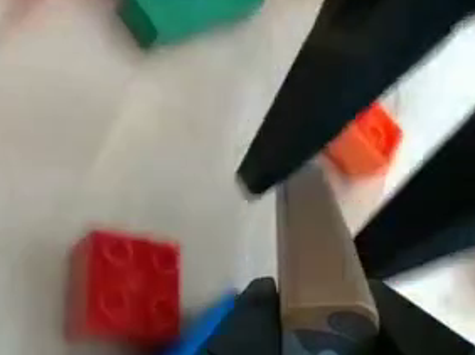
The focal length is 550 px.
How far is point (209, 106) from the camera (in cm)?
24.0
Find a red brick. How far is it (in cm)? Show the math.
Pixel: (123, 290)
Endpoints: (67, 286), (178, 294)
Span in the image = √((178 - 67)² + (294 - 286)²) = 111 px
Physical span ≈ 3.4 cm
Distance from the camera = focal length · physical span / span in the image = 550 · 3.4 / 111 = 16.8 cm
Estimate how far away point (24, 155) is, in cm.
18.2
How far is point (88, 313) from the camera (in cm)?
15.7
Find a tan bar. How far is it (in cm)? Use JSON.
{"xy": [312, 248], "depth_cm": 10.0}
